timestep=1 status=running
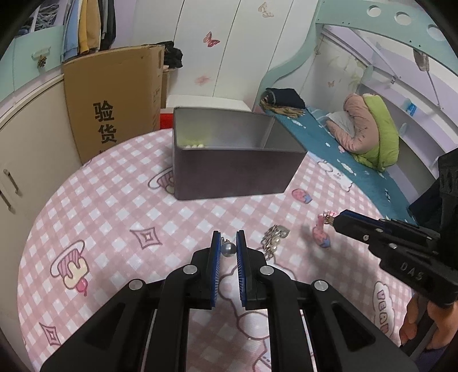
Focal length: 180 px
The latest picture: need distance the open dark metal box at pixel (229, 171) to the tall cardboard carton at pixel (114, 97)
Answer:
about 72.9 cm
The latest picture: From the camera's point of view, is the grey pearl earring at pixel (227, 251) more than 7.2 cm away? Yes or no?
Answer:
yes
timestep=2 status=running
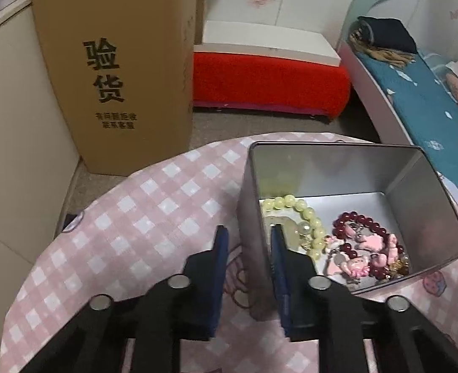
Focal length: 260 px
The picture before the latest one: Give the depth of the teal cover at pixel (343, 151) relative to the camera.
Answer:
about 116.4 cm
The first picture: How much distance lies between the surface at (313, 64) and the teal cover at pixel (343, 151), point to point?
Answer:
about 87.3 cm
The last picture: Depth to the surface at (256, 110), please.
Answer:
about 135.1 cm
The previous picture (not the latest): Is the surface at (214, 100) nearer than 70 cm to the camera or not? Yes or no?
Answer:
no
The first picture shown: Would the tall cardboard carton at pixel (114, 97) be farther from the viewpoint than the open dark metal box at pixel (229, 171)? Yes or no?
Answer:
yes
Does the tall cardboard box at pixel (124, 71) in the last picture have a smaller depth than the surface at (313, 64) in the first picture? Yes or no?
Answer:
yes
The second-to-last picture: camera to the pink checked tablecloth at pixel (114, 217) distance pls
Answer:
about 15.4 cm
